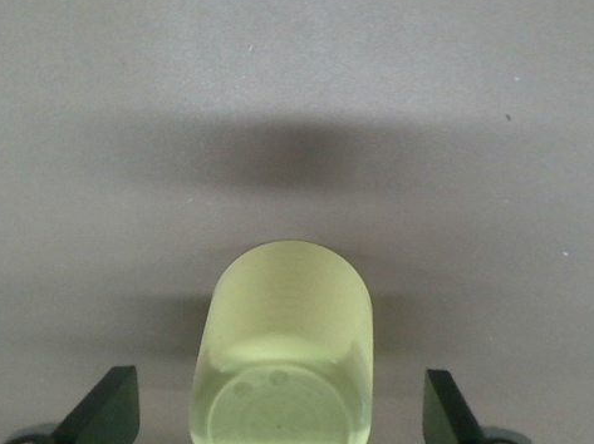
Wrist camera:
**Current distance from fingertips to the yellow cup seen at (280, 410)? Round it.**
0.02 m.

